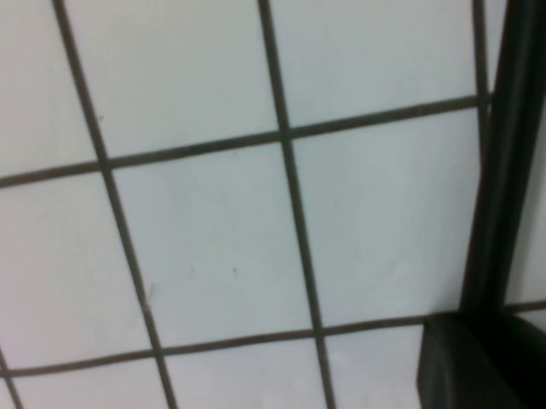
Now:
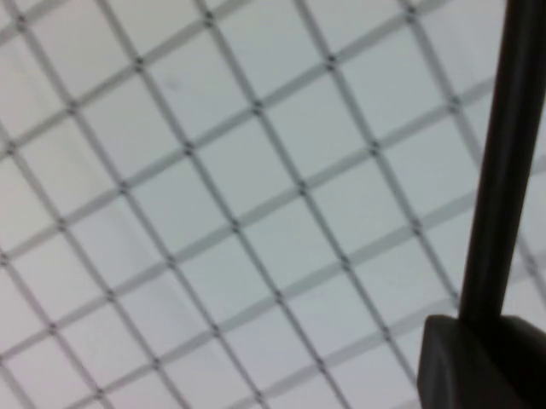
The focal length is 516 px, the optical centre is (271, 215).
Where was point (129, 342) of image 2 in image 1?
out of view
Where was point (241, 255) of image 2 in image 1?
[89, 205]
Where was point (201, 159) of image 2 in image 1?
out of view
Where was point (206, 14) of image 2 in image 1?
out of view
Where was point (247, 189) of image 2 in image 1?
[153, 57]
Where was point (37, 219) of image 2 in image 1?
out of view
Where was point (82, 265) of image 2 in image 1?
out of view
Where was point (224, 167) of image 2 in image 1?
out of view
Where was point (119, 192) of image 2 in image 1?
out of view
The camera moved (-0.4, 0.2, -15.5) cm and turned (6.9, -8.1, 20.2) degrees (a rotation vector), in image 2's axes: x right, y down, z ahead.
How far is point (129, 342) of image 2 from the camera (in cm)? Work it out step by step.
In image 1: out of view, so can't triangulate
Depth by eye ≈ 29.3 cm
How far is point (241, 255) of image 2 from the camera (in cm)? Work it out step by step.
In image 1: (89, 205)
Lens distortion: small
With the camera's turn undone = (89, 205) rotated by (-6.9, 8.1, -20.2) degrees = (183, 315)
Disparity in y = 315 - 255 = 60 px
Pixels from centre = 315 - 215 = 100 px
Depth = (focal length · move down - pixels from centre · move ahead) / disparity = (516 · 0.2 - 100 · (-15.5)) / 60 = (103.2 - (-1550)) / 60 = 1653.2 / 60 = 27.6 cm
